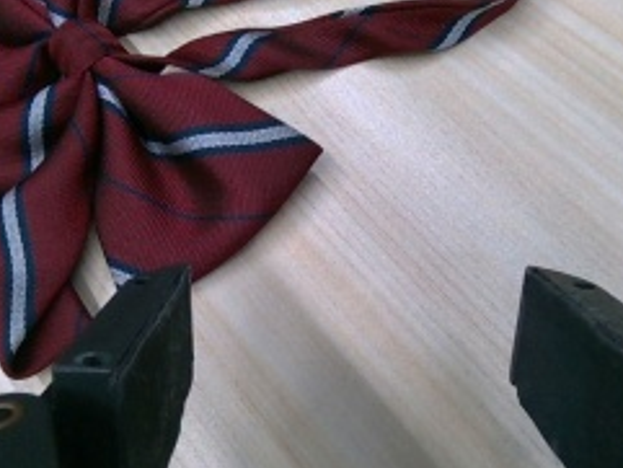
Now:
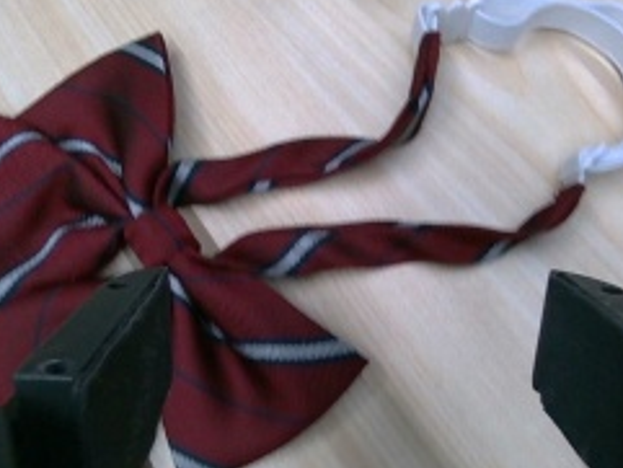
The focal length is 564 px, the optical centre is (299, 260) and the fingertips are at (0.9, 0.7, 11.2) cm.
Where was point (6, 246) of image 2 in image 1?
out of view
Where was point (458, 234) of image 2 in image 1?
[410, 13]
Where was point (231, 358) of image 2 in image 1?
[173, 166]
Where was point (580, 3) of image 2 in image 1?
out of view
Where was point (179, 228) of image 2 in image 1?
[108, 38]
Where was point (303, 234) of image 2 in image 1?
[242, 35]
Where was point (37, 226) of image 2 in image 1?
out of view
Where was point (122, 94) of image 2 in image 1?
out of view
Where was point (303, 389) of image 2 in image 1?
[252, 183]
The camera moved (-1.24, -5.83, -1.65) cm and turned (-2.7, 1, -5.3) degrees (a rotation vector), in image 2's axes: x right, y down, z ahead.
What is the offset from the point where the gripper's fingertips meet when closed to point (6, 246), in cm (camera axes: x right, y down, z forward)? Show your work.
In image 1: out of view, so can't triangulate
Depth ≈ 15.6 cm
Right of the camera = (x - centre x) · depth / focal length = (6 - 299) · 15.6 / 564 = -8.1 cm
Down from the camera = (y - centre y) · depth / focal length = (246 - 260) · 15.6 / 564 = -0.4 cm
From the fingertips = (right, down, depth) - fingertips = (-8.1, -0.4, 15.6) - (0.9, 0.7, 11.2) = (-9.0, -1.1, 4.4) cm
Between the fingers? no
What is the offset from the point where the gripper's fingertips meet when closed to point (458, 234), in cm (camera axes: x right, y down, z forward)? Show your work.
In image 1: (410, 13)
Lens distortion: small
With the camera's turn undone = (410, 13) rotated by (2.7, -1, 5.3) degrees = (426, -7)
Disparity in y = -7 - 234 = -241 px
Pixels from centre = -7 - 260 = -267 px
Depth = (focal length · move down - pixels from centre · move ahead) / disparity = (564 · (-5.83) - (-267) · (-1.65)) / (-241) = (-3288.12 - 440.55) / (-241) = -3728.67 / (-241) = 15.5 cm
Right of the camera = (x - centre x) · depth / focal length = (458 - 299) · 15.5 / 564 = 4.4 cm
Down from the camera = (y - centre y) · depth / focal length = (234 - 260) · 15.5 / 564 = -0.7 cm
From the fingertips = (right, down, depth) - fingertips = (4.4, -0.7, 15.5) - (0.9, 0.7, 11.2) = (3.5, -1.4, 4.3) cm
Between the fingers? no
